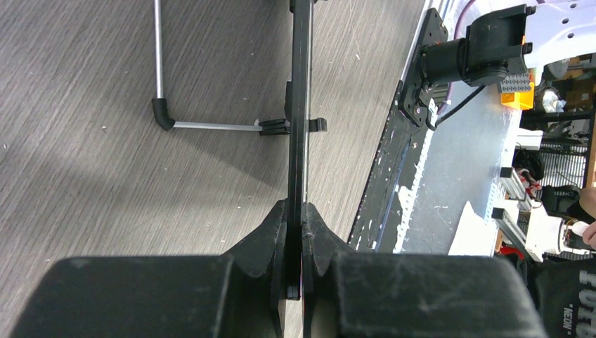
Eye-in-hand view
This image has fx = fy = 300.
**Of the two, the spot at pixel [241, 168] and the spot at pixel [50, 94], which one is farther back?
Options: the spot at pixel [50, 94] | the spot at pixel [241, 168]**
the spot at pixel [241, 168]

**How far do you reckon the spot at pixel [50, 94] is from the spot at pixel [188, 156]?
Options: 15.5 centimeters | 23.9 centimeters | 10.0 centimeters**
10.0 centimeters

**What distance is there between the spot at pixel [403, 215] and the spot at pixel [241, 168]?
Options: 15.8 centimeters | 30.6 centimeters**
30.6 centimeters

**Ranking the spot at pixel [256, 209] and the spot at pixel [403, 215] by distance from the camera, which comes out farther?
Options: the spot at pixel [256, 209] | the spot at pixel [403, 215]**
the spot at pixel [403, 215]

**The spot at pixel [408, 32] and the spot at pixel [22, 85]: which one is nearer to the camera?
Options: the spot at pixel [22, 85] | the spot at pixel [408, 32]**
the spot at pixel [22, 85]

